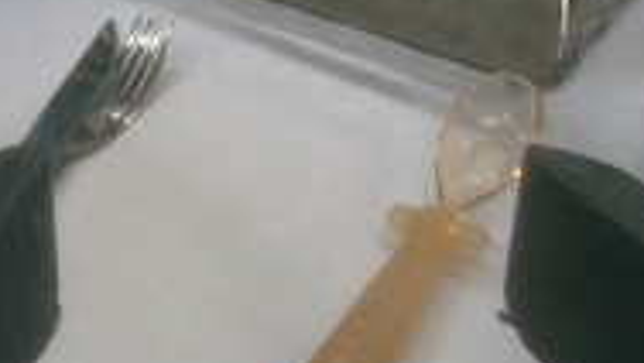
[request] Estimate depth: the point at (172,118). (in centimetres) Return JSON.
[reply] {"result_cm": 25.6}
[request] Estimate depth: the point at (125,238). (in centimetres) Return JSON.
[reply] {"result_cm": 22.0}
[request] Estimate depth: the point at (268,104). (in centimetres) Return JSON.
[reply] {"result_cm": 25.5}
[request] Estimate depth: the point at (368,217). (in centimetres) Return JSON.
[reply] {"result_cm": 21.7}
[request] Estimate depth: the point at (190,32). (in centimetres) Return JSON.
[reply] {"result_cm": 29.0}
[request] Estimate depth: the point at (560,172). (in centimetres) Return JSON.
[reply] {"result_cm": 9.5}
